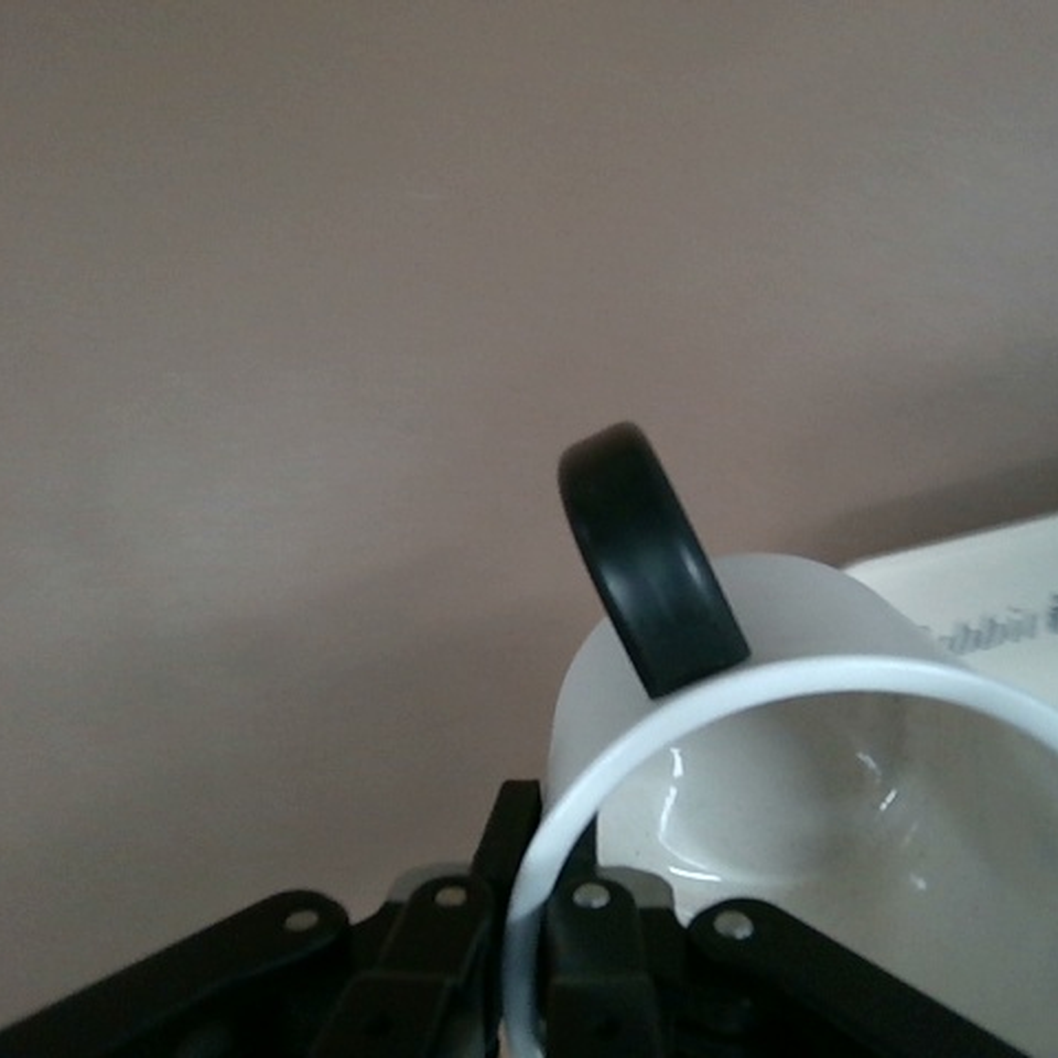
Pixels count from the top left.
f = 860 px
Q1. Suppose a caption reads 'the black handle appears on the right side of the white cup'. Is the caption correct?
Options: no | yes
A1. no

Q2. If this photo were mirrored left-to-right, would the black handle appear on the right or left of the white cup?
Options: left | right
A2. right

